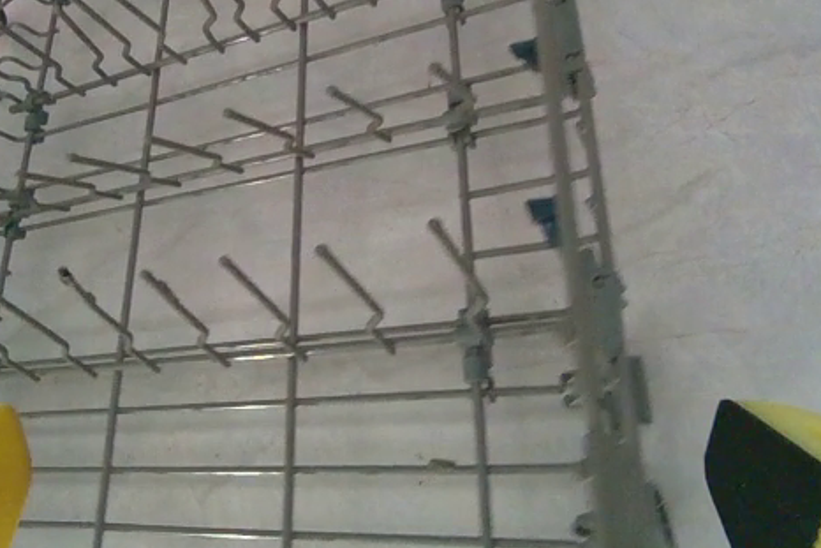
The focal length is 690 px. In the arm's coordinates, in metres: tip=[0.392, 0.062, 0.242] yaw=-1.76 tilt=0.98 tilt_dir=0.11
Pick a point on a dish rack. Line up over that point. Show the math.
Dish rack: pixel (332, 25)
Going straight down, the gripper lands at: (597, 492)
Error right in the image ≈ -0.120 m
Error up in the image ≈ 0.273 m
Image right, in the arm's axes = (cos(yaw), sin(yaw)) = (cos(-1.76), sin(-1.76)) = (-0.188, -0.982)
Image up, in the arm's axes = (-sin(yaw), cos(yaw)) = (0.982, -0.188)
Move = error right × image right + error up × image up = -0.120 × (-0.188, -0.982) + 0.273 × (0.982, -0.188) = (0.291, 0.067) m
New position = tip + move = (0.392, 0.062) + (0.291, 0.067) = (0.683, 0.129) m
Distance to move = √(0.291² + 0.067²) = 0.299 m
Lined up already (within 0.02 m)? 0.299 ≥ 0.02, so no
